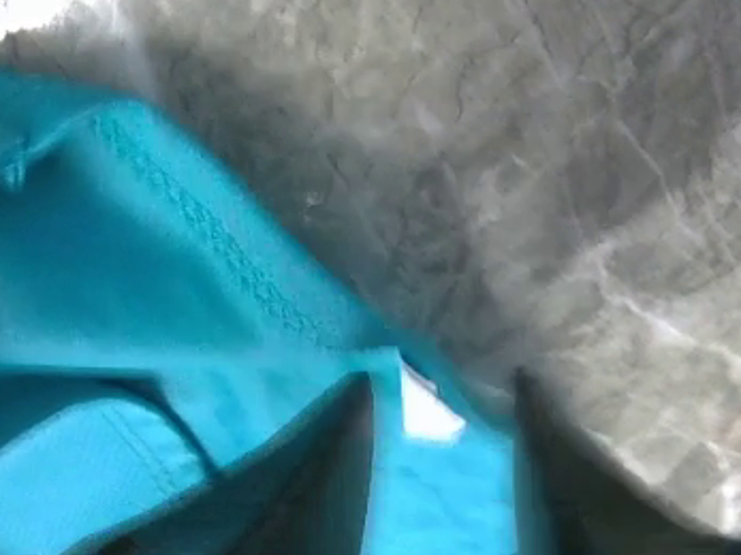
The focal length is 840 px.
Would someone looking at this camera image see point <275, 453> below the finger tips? yes
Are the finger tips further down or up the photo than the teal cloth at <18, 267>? down
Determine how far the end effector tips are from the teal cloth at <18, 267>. 7.1 cm
